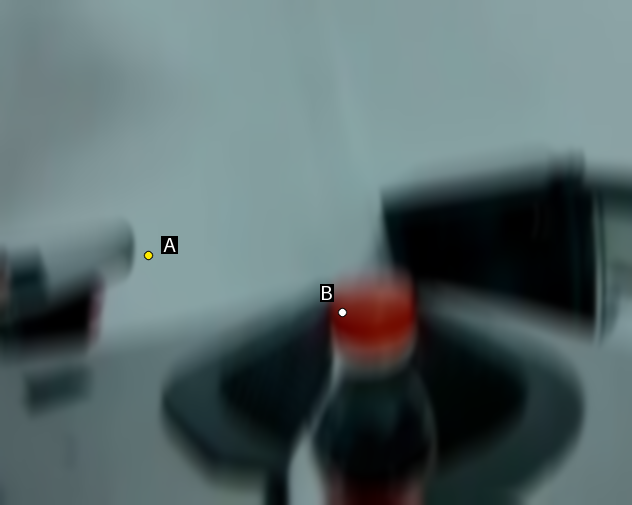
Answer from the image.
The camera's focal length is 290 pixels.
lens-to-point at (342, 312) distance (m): 0.106
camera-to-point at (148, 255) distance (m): 0.521
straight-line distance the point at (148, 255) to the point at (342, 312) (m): 0.521
